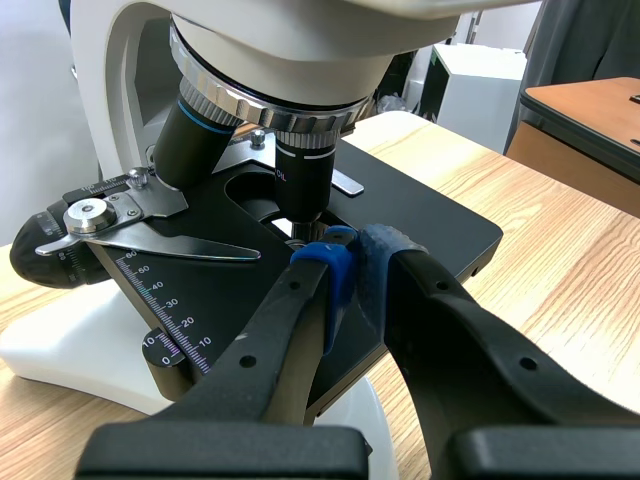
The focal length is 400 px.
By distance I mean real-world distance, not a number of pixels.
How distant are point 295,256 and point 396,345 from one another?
0.04 metres

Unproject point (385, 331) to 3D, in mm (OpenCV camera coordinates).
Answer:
(18, 25, 115)

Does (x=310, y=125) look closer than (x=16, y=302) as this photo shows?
Yes

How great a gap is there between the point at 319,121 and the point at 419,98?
230.7 cm

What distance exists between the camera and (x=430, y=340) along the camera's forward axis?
90mm

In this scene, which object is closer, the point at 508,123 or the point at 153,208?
the point at 153,208

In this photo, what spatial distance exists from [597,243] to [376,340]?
47.2 centimetres

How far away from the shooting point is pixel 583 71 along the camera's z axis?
1172 millimetres

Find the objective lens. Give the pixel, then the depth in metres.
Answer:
(305, 179), 0.146 metres

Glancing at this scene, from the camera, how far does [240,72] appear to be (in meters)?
0.11

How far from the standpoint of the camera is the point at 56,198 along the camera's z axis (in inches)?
48.07

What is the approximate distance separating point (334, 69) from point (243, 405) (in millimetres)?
84

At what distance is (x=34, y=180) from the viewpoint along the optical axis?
1148mm

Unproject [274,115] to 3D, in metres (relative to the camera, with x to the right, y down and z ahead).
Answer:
(-0.014, -0.038, 0.113)

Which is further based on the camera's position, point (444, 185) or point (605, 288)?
point (444, 185)

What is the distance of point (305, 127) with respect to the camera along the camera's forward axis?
11.7 cm

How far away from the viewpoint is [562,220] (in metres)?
0.51

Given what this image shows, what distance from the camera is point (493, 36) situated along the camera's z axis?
221.9 cm
